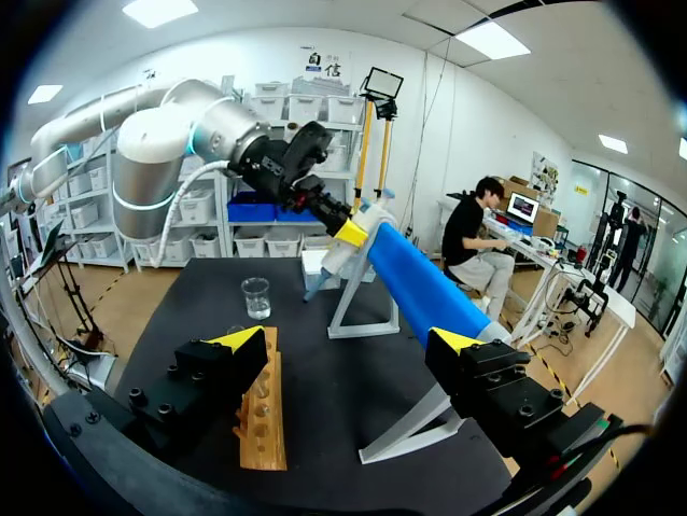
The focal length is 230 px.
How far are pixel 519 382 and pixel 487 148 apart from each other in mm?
3466

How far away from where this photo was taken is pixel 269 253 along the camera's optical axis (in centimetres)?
207.3

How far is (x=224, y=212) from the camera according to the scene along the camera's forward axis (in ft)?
5.686

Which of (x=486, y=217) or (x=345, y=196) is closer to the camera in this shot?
(x=486, y=217)

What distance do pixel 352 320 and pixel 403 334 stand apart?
0.415 feet

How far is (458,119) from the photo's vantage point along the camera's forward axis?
221.1cm

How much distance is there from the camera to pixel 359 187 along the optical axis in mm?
1783

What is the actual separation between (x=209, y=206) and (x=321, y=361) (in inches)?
70.43

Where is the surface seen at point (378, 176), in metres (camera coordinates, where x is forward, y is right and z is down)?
(2.337, 0.378, -0.887)

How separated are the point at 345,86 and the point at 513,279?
119.67 inches

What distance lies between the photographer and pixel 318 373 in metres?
0.392

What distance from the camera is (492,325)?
14.5 centimetres

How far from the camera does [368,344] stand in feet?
1.549

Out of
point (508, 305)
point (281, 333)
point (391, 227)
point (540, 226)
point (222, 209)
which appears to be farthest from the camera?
point (540, 226)

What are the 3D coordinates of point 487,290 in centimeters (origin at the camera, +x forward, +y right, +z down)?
(152.3, 112.9, 26.4)

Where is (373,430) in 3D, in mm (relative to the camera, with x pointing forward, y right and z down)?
(288, 46, 279)

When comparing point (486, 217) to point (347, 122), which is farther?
point (486, 217)

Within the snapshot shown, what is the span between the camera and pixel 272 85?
55.73 inches

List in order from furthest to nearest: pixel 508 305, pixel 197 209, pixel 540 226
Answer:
pixel 540 226 → pixel 508 305 → pixel 197 209

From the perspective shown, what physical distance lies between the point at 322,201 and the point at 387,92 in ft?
5.451

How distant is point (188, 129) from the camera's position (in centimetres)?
20.6

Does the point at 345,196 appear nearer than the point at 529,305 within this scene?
No

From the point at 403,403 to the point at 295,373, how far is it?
20.7 centimetres
